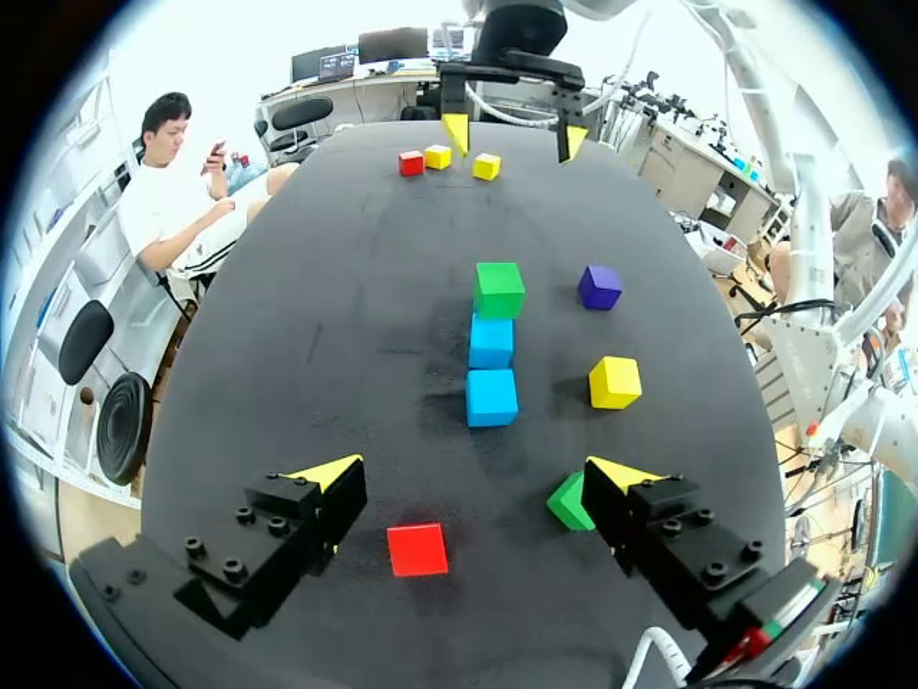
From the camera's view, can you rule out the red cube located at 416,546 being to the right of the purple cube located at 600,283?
yes
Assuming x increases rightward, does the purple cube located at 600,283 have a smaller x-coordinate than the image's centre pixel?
no
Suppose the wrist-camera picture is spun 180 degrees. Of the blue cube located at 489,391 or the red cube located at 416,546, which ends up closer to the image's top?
the red cube
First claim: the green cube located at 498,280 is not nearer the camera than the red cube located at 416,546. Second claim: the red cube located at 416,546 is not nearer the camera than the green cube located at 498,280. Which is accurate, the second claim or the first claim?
the first claim
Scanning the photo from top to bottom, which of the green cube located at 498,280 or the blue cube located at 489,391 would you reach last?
the blue cube
